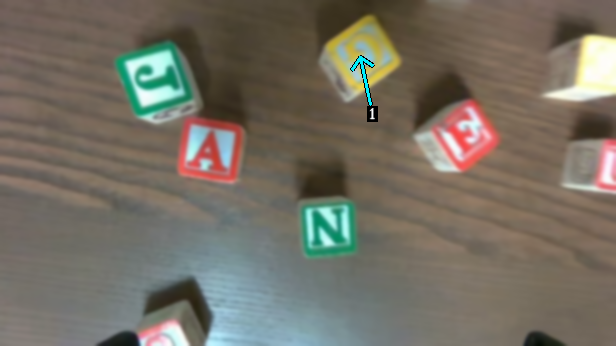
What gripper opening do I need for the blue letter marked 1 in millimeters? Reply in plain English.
Around 38 mm, I'd say.

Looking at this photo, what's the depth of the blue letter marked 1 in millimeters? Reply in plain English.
Estimated at 202 mm.

